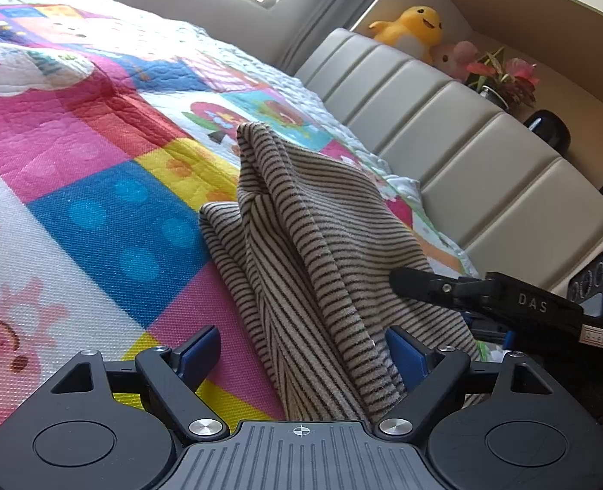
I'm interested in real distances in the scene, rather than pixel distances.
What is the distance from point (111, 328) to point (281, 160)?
0.101 m

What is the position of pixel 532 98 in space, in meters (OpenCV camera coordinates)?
(0.654, -0.422, 0.669)

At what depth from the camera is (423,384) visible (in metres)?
0.072

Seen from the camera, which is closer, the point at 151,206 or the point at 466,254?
the point at 151,206

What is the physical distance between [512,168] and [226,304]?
621 millimetres

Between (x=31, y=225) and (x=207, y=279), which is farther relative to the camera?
(x=207, y=279)

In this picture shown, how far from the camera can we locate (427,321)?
0.519ft

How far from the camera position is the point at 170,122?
0.270 meters

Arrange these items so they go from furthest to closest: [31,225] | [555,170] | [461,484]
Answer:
[555,170], [31,225], [461,484]

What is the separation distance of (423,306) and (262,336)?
0.283 ft

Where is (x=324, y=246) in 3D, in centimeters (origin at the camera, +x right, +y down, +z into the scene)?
(0.9, 0.0, 13.0)

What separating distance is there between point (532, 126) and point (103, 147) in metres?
1.220

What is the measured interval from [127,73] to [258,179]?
0.244m

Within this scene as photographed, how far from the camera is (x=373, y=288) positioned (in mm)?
145

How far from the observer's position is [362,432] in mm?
56

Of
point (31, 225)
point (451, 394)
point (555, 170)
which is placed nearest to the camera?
point (451, 394)

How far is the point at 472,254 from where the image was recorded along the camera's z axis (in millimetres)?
568

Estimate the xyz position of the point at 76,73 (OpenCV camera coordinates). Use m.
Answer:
(-0.198, -0.154, 0.204)

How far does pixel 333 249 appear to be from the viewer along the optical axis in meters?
0.134

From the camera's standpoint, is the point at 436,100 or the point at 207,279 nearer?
the point at 207,279

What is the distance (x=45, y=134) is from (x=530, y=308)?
30.6cm

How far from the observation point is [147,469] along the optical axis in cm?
4.1

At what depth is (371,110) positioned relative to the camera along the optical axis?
856 millimetres
